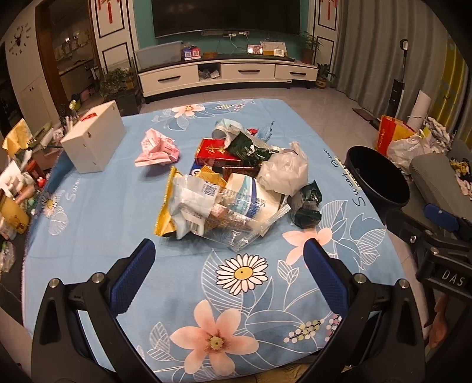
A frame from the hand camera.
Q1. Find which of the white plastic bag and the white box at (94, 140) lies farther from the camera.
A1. The white box.

